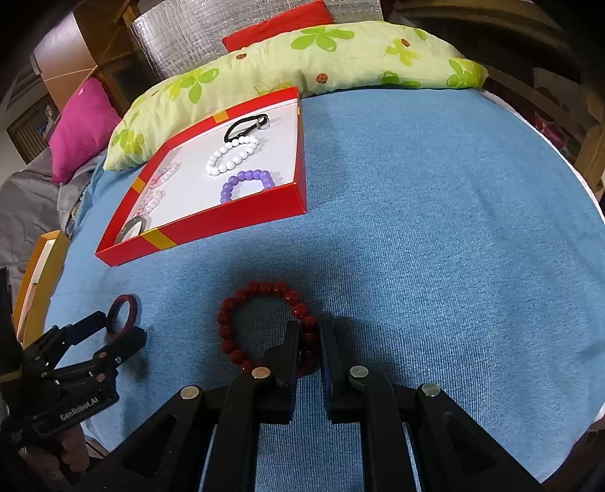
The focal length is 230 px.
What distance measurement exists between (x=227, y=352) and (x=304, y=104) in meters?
0.351

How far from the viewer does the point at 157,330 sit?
0.499 feet

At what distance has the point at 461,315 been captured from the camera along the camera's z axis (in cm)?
10.5

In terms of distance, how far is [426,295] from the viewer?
0.385 feet

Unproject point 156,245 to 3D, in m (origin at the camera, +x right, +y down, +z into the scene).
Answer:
(-0.145, -0.021, 0.190)

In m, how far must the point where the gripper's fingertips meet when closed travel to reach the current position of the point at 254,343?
0.033

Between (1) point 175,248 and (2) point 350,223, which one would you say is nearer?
(2) point 350,223

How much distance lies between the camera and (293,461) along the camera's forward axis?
92 millimetres

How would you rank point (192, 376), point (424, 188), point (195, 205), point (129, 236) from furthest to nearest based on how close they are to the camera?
point (129, 236) > point (195, 205) > point (424, 188) > point (192, 376)

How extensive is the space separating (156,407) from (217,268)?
4.71 inches

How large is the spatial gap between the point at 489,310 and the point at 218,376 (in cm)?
16.6

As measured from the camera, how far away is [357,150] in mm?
201

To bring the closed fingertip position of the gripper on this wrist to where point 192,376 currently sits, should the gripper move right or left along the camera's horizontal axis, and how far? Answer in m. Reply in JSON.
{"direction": "left", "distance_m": 0.076}

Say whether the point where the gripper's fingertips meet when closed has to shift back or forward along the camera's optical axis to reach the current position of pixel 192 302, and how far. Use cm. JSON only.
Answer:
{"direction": "forward", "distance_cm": 2.7}

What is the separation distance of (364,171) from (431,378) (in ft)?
0.535

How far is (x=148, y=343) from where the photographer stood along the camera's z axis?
0.148 m

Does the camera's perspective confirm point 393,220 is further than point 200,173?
No

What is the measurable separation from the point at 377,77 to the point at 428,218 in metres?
0.291

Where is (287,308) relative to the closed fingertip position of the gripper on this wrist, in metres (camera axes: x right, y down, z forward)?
(-0.013, -0.012, 0.006)

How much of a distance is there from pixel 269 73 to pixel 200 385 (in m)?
0.402

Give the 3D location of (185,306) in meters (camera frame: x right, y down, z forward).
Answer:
(-0.091, 0.030, 0.156)

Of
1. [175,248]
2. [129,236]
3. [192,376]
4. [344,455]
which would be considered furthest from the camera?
[129,236]

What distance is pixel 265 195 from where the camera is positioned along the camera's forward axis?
15.2 centimetres

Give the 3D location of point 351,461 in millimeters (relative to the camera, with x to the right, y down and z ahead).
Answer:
(23, 99, 86)

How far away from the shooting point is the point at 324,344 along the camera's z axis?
94 millimetres

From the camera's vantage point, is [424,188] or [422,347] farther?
[424,188]

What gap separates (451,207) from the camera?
0.467 feet
